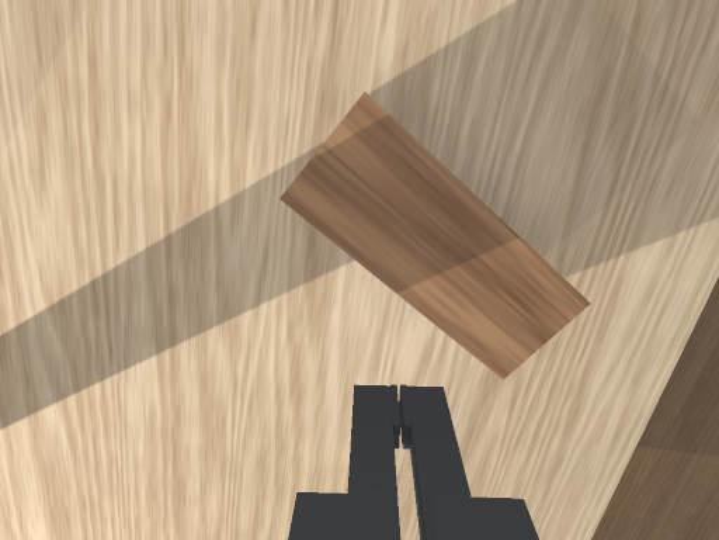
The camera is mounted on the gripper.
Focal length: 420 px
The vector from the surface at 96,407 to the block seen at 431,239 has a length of 10.9 inches.
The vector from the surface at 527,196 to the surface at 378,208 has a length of 4.7 inches.
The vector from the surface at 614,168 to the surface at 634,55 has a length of 2.3 inches.
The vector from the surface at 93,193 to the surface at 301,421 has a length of 8.1 inches.
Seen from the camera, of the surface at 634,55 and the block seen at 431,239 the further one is the surface at 634,55.
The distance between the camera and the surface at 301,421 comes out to 12.3 inches.
